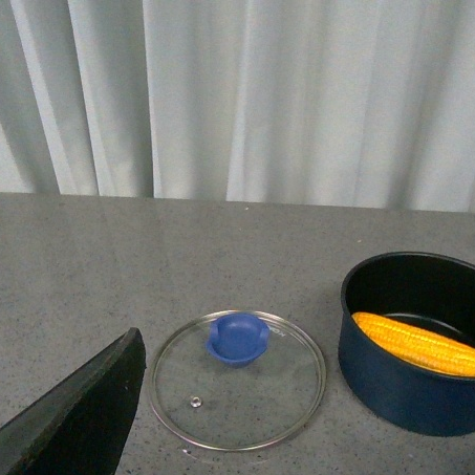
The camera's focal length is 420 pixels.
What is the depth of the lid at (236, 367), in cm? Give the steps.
Physical span ~ 12.2 cm
Edge pixels: (236, 310), (236, 452)
Span in pixels = 452 - 310 = 142 px
Distance = focal length * physical span / span in pixels = 420 * 12.2 / 142 = 36.1 cm
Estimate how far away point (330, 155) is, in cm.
68.0
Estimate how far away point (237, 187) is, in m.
0.712
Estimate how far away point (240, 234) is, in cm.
64.7
